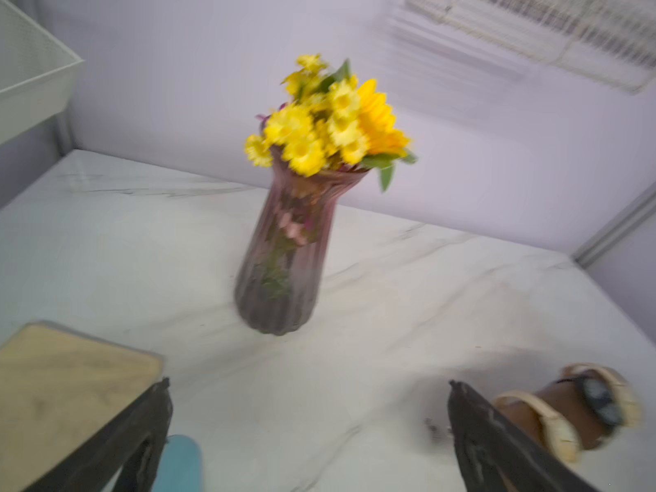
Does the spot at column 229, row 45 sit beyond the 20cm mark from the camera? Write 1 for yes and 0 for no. 1
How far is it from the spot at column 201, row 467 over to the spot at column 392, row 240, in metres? Around 0.438m, point to point.
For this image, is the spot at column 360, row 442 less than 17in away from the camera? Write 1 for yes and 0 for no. 1
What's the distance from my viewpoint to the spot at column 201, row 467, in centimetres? About 22.8cm from the camera.
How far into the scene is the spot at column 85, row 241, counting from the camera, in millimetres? 341mm from the camera.
